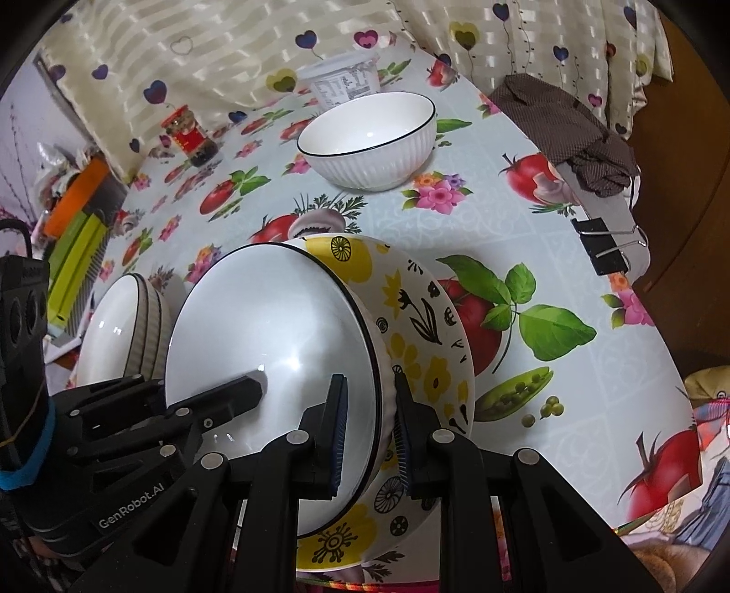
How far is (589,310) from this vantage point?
5.35 inches

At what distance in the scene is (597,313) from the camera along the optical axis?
5.24 inches

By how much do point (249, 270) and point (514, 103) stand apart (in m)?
0.667

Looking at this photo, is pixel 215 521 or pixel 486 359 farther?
pixel 486 359

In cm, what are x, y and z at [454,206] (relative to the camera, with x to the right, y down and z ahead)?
(7.1, -8.1, 20.3)

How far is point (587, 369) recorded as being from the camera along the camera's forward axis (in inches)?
4.80

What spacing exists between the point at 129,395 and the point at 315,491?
12.7 centimetres

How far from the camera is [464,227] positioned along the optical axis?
0.627ft

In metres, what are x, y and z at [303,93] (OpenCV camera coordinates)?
(-0.138, -0.488, 0.483)

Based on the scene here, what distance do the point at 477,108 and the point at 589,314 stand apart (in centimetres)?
26.5

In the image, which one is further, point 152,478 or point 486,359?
point 486,359

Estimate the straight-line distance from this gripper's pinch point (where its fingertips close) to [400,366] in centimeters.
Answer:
2.4

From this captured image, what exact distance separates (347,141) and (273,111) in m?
0.390

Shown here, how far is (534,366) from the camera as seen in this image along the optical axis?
0.136m

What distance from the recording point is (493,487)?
6.2cm

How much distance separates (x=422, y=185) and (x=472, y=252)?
3.32 inches

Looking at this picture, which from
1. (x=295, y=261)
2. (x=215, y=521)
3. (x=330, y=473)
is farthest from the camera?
(x=295, y=261)

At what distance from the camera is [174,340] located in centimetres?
12.2

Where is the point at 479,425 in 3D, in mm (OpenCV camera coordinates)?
(62, 62, 132)

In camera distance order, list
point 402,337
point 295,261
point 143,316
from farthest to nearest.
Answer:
point 143,316, point 402,337, point 295,261

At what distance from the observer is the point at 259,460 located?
0.214 ft

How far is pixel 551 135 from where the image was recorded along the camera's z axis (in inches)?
15.08

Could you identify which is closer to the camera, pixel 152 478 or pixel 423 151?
pixel 152 478

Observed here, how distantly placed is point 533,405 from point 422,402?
6.6 centimetres

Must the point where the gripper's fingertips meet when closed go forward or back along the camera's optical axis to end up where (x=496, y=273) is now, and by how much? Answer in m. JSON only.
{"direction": "forward", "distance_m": 0.039}

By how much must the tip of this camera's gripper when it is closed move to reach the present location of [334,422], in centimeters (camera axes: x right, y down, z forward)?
(-1.1, 0.0, -4.3)

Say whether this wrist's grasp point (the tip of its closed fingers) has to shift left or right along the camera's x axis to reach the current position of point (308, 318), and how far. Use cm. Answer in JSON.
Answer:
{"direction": "left", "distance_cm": 3.0}
